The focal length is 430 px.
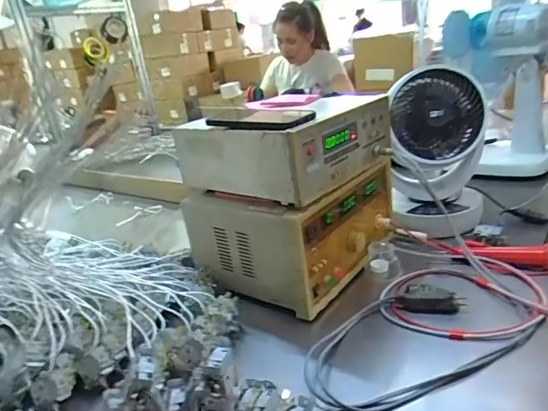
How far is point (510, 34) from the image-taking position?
3.256 feet

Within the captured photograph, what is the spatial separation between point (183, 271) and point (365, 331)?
306mm

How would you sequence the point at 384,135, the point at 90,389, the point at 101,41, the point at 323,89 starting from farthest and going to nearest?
1. the point at 101,41
2. the point at 323,89
3. the point at 384,135
4. the point at 90,389

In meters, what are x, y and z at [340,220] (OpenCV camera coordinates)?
(0.109, 0.025, 0.709)

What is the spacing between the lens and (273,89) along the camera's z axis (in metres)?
2.403

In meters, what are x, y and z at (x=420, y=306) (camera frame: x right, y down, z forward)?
(0.218, 0.151, 0.639)

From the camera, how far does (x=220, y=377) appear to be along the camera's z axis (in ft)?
1.408

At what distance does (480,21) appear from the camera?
1.074 metres

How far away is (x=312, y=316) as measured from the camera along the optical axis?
2.162 feet

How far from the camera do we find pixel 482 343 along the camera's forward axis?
1.846 ft

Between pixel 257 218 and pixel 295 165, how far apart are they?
0.110m

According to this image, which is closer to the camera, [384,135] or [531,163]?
[384,135]

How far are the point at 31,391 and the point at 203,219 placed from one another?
1.099 feet

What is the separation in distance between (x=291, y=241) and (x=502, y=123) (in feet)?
3.068

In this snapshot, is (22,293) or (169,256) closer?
(22,293)

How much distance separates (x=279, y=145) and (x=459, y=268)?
403 millimetres

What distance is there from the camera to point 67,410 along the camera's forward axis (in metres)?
0.563

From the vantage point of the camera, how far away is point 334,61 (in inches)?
95.58

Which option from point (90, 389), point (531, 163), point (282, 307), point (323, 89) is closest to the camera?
point (90, 389)

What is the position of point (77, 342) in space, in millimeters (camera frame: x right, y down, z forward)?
(-276, 192, 601)

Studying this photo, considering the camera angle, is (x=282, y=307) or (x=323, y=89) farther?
(x=323, y=89)

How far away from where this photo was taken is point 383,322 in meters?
0.633

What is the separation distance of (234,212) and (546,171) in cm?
84.8
